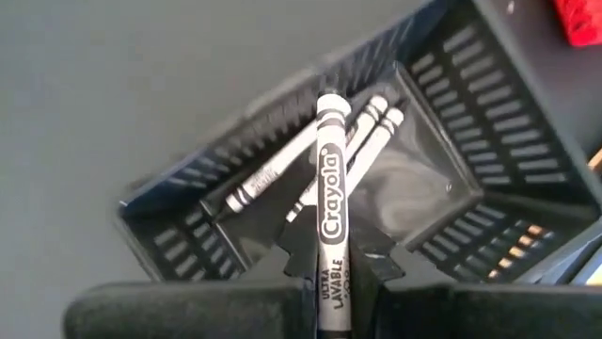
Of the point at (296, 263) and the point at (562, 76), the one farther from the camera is the point at (562, 76).
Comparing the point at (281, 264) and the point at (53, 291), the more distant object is the point at (53, 291).
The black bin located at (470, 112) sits 14.6 cm from the camera.
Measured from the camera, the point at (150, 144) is 16.1 cm away.
